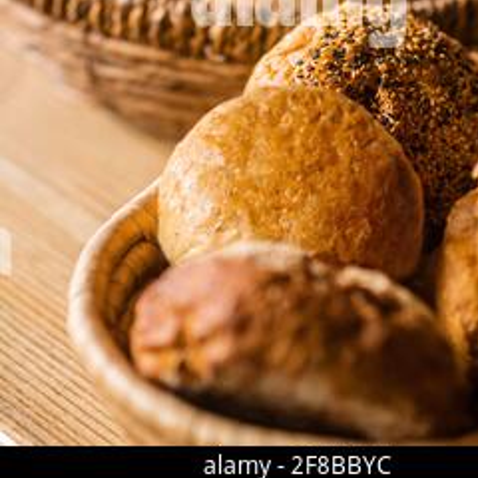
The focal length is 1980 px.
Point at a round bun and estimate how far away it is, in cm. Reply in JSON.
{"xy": [299, 345], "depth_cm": 65.5}
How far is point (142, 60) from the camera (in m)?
0.93
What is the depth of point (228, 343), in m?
0.66
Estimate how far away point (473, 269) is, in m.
0.72
